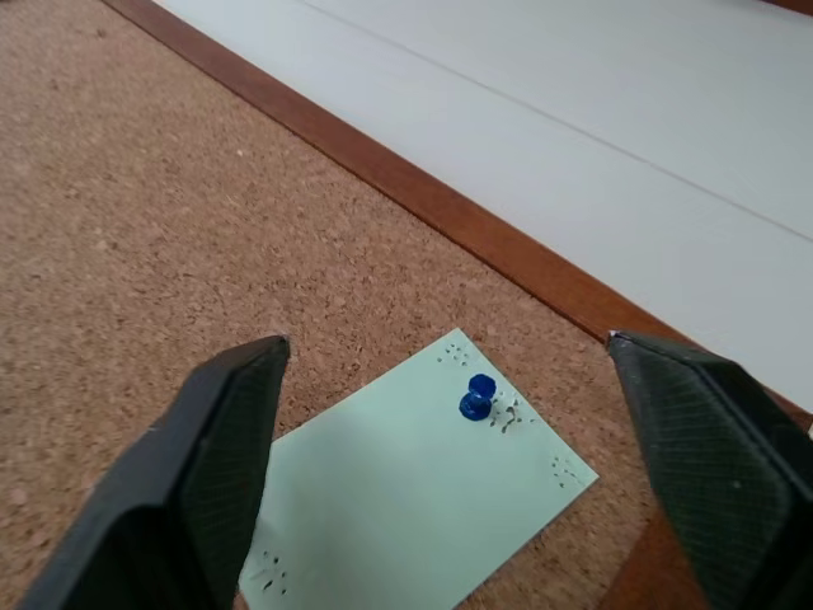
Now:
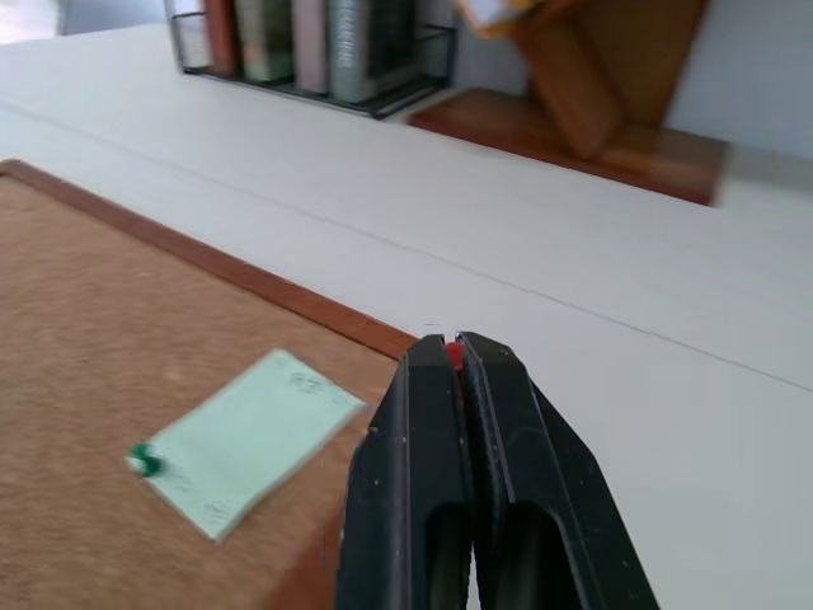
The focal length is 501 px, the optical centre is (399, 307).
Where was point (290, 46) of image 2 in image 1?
out of view
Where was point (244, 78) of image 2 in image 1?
out of view
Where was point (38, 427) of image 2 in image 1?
[67, 404]
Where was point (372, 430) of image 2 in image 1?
on the gripper
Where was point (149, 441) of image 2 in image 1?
hidden
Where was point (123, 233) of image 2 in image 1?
[217, 84]
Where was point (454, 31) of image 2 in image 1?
out of view
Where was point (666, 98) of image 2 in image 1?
out of view
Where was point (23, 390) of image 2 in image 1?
[54, 331]
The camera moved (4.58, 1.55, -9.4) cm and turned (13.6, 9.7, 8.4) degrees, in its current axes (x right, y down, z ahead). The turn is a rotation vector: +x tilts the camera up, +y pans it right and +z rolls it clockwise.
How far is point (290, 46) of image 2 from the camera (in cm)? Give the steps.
Same point in image 1: out of view, so can't triangulate
Estimated depth: about 54.2 cm
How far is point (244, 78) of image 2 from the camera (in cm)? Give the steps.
Same point in image 1: out of view, so can't triangulate
Estimated depth: about 56.4 cm
